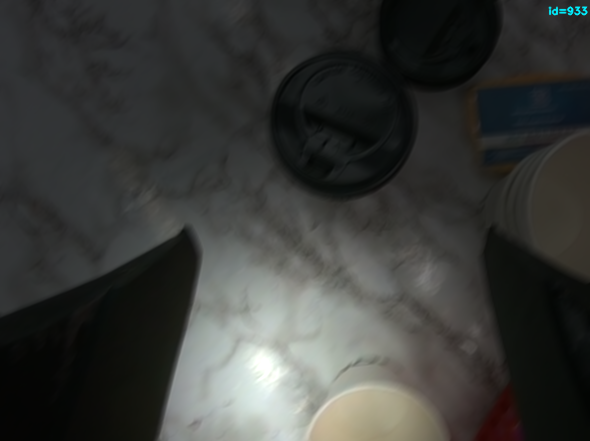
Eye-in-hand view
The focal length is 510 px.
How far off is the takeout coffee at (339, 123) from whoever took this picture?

0.301 metres

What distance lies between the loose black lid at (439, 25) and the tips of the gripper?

0.288 metres

